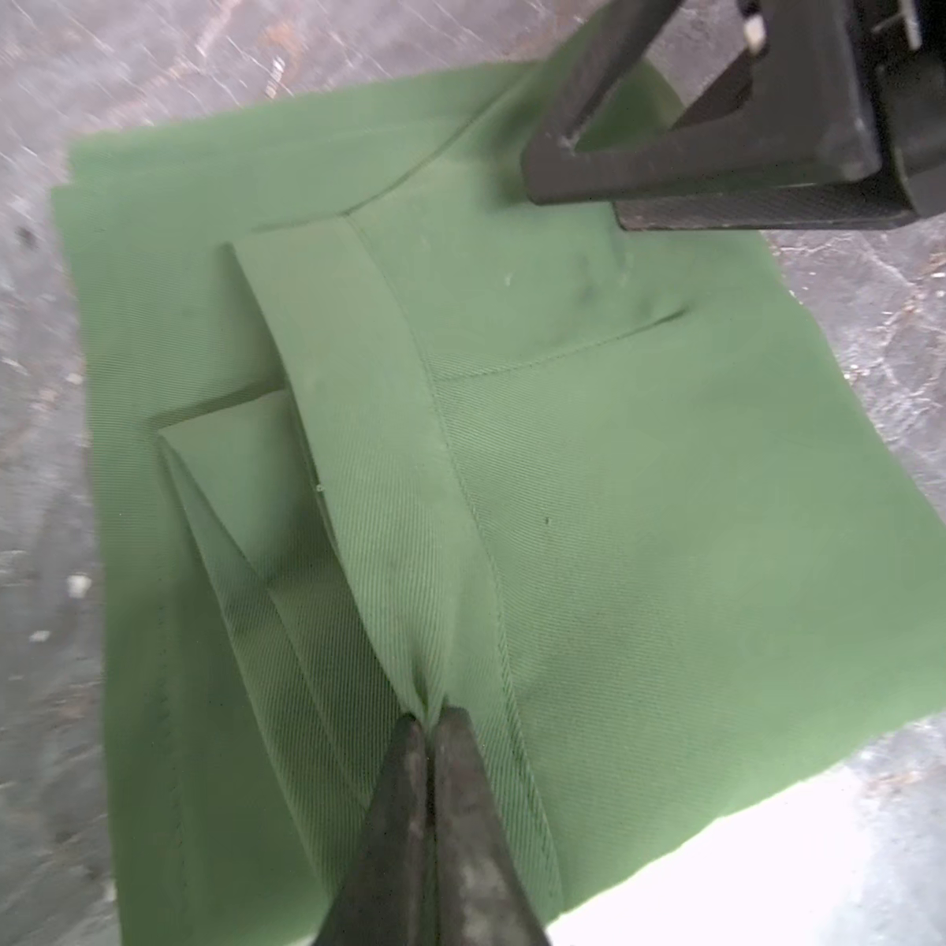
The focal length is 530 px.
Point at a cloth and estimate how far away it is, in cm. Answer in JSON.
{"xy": [494, 464], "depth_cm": 14.7}
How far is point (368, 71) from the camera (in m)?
0.215
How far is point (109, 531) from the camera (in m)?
0.163
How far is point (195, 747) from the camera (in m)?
0.139
